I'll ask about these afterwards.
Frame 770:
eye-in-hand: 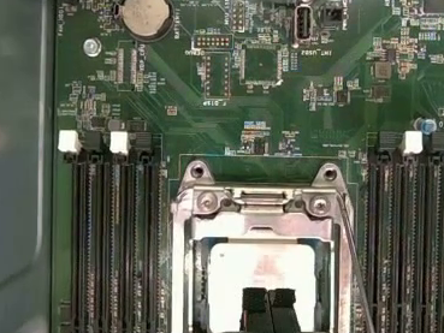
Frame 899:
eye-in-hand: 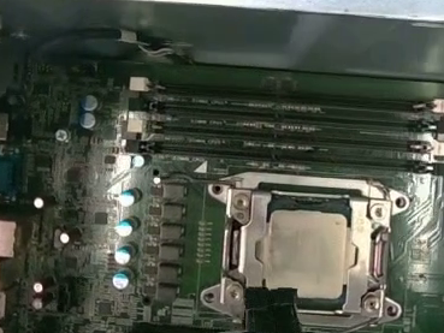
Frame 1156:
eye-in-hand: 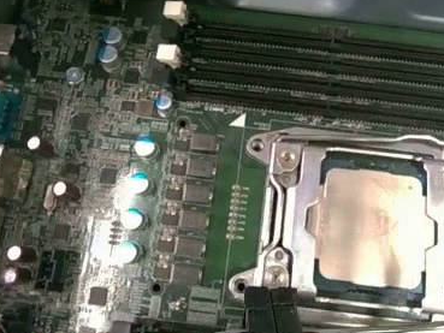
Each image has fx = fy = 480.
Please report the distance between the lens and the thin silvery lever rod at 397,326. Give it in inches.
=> Approx. 7.1 inches.
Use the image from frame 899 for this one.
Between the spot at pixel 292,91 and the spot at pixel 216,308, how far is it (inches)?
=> Approx. 4.6 inches.
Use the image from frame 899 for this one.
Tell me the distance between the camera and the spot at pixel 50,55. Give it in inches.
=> Approx. 9.6 inches.
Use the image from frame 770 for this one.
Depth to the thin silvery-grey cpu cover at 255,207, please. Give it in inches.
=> Approx. 7.8 inches.
